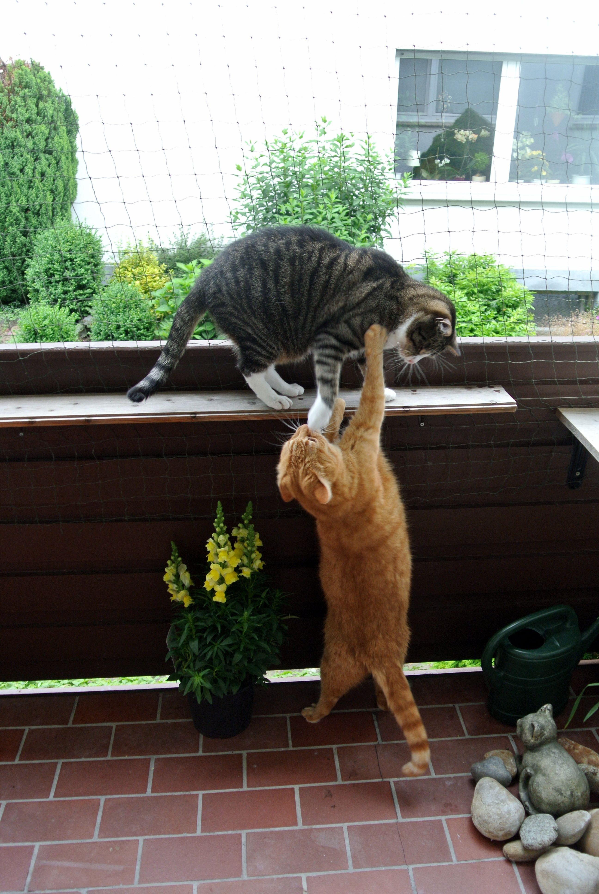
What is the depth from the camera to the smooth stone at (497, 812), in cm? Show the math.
Opposite edges: (492, 778), (493, 839)
Physical span across the line of sight ≈ 15.0 cm
Apparent span = sqrt((493 - 492)^2 + (839 - 778)^2) = 61 px
Focal length ≈ 720 px
Distance = focal length * physical span / apparent span = 720 * 15.0 / 61 = 177.0 cm
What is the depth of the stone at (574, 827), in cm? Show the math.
Opposite edges: (555, 822), (589, 821)
Physical span across the line of sight ≈ 7.1 cm
Apparent span = sqrt((589 - 555)^2 + (822 - 821)^2) = 34 px
Distance = focal length * physical span / apparent span = 720 * 7.1 / 34 = 150.4 cm
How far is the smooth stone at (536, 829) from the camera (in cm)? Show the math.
Opposite edges: (518, 832), (558, 832)
Physical span across the line of sight ≈ 8.1 cm
Apparent span = 558 - 518 = 40 px
Distance = focal length * physical span / apparent span = 720 * 8.1 / 40 = 145.8 cm
